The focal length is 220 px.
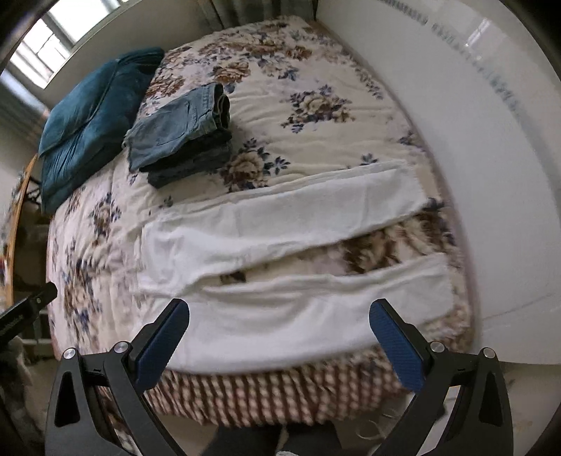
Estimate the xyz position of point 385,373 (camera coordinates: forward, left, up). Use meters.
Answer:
(0.298, -0.188, -0.245)

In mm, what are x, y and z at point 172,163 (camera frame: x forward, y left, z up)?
(429, 246, 164)

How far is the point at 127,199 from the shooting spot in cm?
45.4

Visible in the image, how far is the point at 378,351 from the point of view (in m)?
0.31

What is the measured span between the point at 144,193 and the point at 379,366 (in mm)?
627

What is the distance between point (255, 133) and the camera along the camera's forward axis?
450mm

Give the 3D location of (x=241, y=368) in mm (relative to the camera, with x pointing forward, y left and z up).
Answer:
(328, 69, -233)

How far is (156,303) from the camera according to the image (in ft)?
1.26

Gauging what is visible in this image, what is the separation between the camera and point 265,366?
1.064ft

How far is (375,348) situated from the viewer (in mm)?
313

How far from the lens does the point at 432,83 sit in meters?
0.43

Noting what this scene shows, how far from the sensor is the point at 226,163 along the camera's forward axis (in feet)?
1.44

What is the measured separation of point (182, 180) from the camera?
0.45 meters
